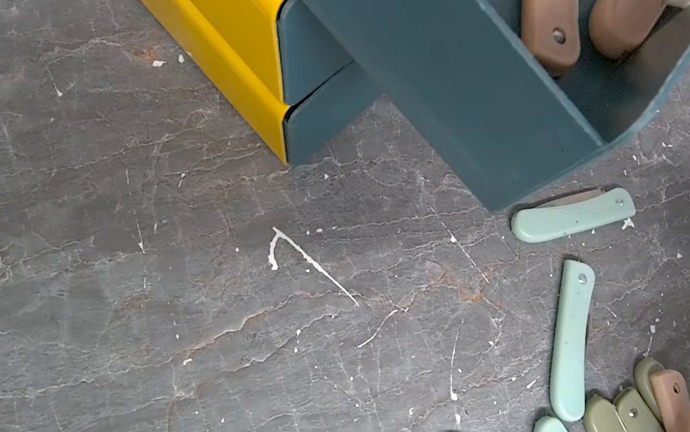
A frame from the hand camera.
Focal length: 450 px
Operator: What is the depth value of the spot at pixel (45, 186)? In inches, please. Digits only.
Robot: 11.3
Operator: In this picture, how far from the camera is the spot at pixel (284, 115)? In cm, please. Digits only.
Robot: 23.4
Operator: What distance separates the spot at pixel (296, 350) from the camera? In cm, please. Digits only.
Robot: 27.3
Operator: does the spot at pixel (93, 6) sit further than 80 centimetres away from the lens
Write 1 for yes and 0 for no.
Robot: 0
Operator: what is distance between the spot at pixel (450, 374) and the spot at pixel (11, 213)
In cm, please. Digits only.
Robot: 27.0
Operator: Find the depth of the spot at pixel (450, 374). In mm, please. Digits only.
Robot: 277
